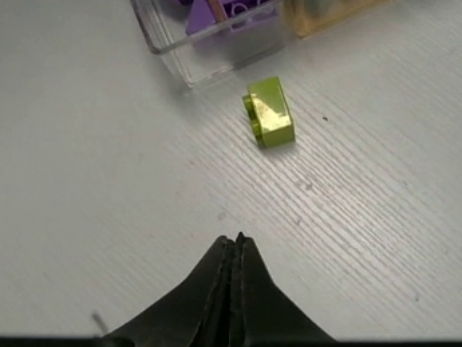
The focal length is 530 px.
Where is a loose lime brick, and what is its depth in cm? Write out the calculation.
Location: (269, 114)
Endpoints: (258, 81), (279, 146)
Size in the image = sqrt((279 - 258)^2 + (146 - 81)^2) = 68 px
Physical size: about 4.2 cm
Distance = focal length * physical size / size in the image = 530 * 4.2 / 68 = 32.7 cm
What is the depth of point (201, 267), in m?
0.12
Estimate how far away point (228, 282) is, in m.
0.11
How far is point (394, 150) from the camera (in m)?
0.32
